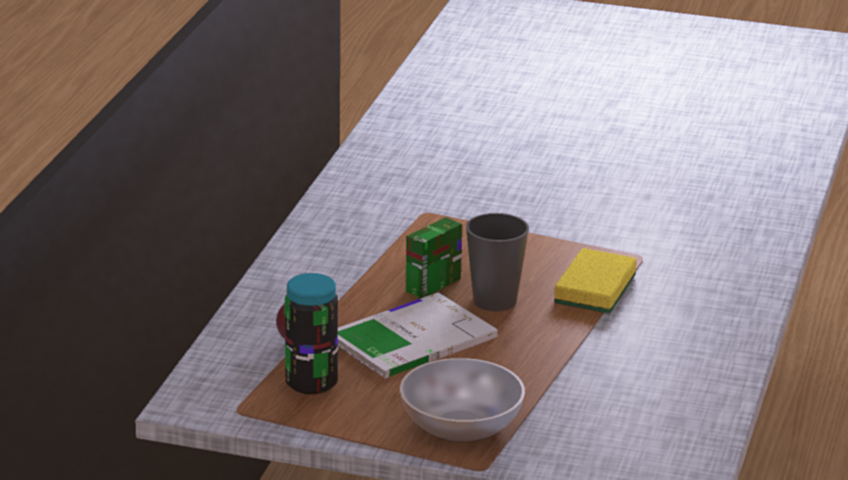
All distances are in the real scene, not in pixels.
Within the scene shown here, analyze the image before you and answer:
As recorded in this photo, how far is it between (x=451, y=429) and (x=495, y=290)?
1.132 feet

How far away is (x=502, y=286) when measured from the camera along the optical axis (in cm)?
314.6

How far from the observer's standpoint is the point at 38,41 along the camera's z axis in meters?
5.816

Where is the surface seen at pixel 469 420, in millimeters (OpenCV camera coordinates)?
(51, 202, 2836)

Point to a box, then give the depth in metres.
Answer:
(433, 257), 3.180 metres

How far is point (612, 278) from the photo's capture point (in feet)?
10.484

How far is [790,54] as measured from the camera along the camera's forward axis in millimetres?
3928

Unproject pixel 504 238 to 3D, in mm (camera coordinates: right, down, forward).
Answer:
(101, -2, 3184)

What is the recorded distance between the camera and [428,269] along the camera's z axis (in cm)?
318.0

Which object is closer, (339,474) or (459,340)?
(459,340)

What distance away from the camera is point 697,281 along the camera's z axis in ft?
10.672

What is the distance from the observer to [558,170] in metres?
3.540

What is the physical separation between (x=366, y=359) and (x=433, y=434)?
0.653 ft

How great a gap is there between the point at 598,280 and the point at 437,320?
220 millimetres

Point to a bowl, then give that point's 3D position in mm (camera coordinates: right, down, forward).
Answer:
(462, 398), at (45, 185, 2955)

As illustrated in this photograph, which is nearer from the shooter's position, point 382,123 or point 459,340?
point 459,340

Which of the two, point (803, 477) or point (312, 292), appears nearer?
point (312, 292)

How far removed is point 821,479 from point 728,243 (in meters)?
0.978

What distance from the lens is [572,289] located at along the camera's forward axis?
3.170 m
